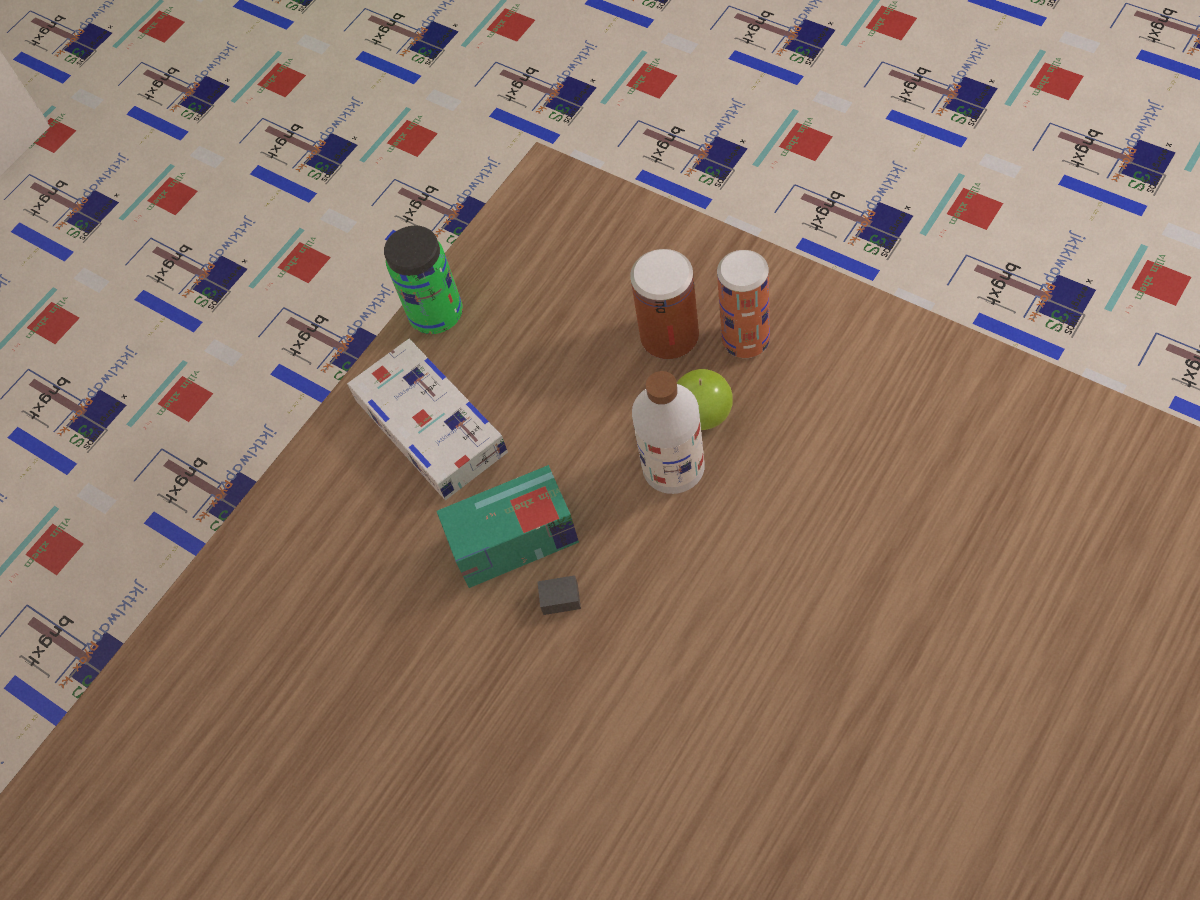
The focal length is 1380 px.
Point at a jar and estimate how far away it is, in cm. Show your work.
Position in the image: (423, 279)
Opposite edges: (396, 289), (449, 270)
Apparent span = √((449 − 396)² + (289 − 270)²) = 56 px
Physical span ≈ 6.1 cm
Depth = focal length × physical span / apparent span = 1380 × 6.1 / 56 = 150.3 cm
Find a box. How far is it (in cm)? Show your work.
Position in the image: (428, 418)
Opposite edges: (396, 445), (458, 390)
Apparent span = √((458 − 396)² + (445 − 390)²) = 83 px
Physical span ≈ 9.1 cm
Depth = focal length × physical span / apparent span = 1380 × 9.1 / 83 = 151.3 cm
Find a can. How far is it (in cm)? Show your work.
Position in the image: (665, 303)
Opposite edges: (635, 308), (695, 300)
Apparent span = √((695 − 635)² + (308 − 300)²) = 61 px
Physical span ≈ 6.3 cm
Depth = focal length × physical span / apparent span = 1380 × 6.3 / 61 = 142.5 cm
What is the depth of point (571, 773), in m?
1.323
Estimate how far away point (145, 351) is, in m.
2.421
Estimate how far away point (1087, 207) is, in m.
2.335
